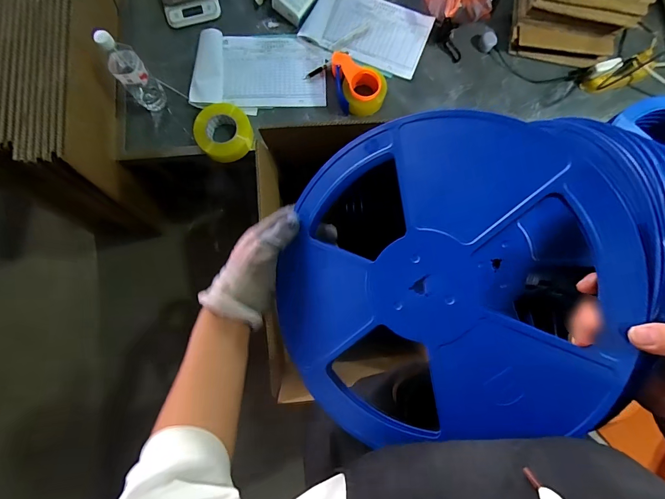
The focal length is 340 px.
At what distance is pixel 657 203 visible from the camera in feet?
0.858

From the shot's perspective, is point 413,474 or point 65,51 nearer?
point 413,474

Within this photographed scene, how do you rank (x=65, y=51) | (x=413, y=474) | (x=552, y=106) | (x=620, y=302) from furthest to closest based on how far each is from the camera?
(x=552, y=106), (x=65, y=51), (x=620, y=302), (x=413, y=474)

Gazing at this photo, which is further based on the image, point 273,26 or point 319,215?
point 273,26

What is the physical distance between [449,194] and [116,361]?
4.462ft

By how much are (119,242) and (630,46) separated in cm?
175.2

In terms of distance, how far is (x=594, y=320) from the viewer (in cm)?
26.3

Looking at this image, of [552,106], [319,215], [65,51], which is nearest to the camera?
[319,215]

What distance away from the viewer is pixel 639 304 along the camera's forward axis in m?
0.252

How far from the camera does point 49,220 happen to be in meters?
1.082

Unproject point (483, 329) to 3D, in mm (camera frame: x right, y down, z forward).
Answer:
(128, 67, 287)

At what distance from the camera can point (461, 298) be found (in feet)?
0.973

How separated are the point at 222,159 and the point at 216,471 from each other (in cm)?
71.3

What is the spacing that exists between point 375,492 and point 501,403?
127 millimetres

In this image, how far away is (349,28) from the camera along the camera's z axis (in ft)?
3.069

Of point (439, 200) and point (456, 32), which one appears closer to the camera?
point (439, 200)

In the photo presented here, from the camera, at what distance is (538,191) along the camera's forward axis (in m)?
0.278

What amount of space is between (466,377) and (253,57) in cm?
93.4

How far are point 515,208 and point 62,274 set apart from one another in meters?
1.359

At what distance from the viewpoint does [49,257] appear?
1099mm

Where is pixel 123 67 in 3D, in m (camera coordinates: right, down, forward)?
(-0.476, -0.415, 0.773)

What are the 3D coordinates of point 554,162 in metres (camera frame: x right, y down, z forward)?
(0.179, -0.070, 0.273)

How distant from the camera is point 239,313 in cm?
35.0
